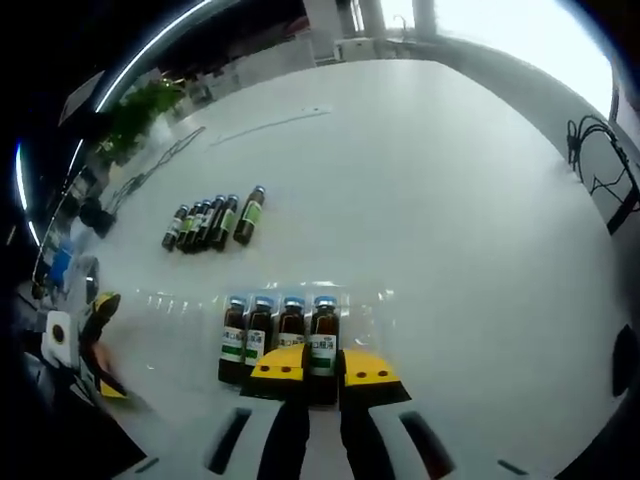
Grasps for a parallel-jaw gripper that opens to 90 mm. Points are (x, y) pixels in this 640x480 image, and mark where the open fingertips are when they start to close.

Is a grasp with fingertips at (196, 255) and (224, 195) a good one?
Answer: Yes

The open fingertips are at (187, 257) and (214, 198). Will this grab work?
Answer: Yes

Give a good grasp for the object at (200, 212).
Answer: [[200, 254], [227, 194]]

